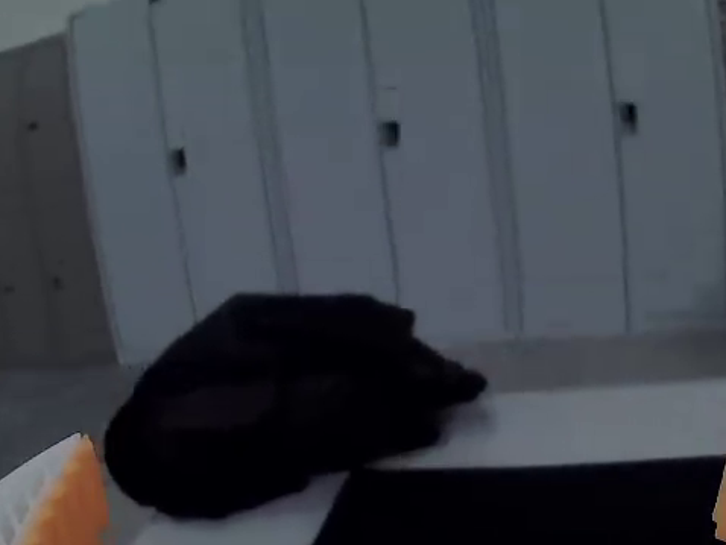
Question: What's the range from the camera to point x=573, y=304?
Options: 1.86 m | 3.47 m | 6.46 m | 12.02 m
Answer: 3.47 m

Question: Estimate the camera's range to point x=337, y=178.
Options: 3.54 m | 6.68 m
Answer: 3.54 m

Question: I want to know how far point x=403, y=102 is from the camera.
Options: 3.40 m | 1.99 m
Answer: 3.40 m

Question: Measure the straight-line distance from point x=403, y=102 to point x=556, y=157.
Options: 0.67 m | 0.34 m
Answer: 0.67 m

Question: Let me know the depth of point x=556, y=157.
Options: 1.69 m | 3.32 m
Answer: 3.32 m

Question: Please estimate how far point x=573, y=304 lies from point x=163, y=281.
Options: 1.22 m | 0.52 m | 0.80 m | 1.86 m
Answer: 1.86 m

